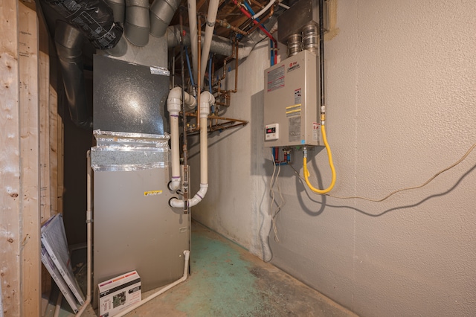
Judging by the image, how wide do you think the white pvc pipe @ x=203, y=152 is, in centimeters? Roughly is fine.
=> The white pvc pipe @ x=203, y=152: about 5 centimeters.
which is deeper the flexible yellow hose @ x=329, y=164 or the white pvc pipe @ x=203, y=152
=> Farther: the white pvc pipe
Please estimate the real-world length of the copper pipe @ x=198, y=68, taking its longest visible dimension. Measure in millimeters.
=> 792 millimeters end to end.
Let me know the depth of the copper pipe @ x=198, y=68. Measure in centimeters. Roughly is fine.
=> About 175 centimeters.
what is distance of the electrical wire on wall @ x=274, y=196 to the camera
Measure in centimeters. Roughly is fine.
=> That's 186 centimeters.
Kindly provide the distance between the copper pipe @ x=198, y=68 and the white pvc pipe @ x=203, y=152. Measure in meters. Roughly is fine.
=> Close to 0.62 meters.
